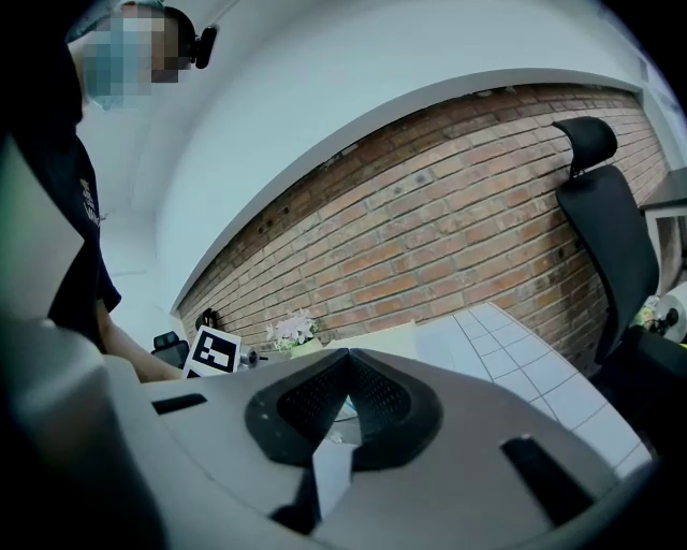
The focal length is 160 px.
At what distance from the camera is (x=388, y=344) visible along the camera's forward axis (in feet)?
1.13

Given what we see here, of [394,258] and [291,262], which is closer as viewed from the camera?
[394,258]

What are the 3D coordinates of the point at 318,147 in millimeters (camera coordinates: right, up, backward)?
(-95, 419, -467)

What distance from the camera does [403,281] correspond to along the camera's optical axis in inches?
21.04

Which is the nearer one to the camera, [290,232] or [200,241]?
[290,232]

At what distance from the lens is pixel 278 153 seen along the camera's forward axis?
50.8 centimetres

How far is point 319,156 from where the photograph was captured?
1.682 feet

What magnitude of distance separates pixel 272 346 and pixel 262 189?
2.651ft

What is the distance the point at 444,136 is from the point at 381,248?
18.33 inches

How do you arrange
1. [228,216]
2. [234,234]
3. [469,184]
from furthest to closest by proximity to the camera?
[234,234]
[228,216]
[469,184]

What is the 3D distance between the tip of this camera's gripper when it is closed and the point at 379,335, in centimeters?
33.1

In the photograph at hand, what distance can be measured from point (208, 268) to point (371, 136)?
4.594 feet

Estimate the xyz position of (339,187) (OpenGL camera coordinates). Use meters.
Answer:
(-0.026, 0.325, -0.584)

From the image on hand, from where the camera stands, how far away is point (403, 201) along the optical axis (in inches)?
19.87

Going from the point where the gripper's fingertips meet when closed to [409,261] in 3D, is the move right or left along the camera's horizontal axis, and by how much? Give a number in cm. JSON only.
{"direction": "right", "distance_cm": 21.7}

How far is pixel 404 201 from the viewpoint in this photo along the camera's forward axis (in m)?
0.50

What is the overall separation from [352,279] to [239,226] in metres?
0.64

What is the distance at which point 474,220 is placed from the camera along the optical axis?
16.67 inches

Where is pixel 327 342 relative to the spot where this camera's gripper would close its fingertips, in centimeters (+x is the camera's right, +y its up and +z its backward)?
(-7.4, -25.5, -57.0)

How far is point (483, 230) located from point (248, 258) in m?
1.07

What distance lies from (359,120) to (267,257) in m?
0.70

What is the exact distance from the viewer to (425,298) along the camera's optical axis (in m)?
0.51

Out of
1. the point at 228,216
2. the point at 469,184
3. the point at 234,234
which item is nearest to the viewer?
the point at 469,184

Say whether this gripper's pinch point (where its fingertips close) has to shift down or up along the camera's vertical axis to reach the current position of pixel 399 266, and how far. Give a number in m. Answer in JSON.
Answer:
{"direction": "up", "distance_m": 0.070}

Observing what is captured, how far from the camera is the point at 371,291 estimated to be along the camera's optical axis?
580 mm

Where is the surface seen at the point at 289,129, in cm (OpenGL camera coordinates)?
(-21.7, 54.1, -48.1)

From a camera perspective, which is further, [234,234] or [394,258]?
[234,234]
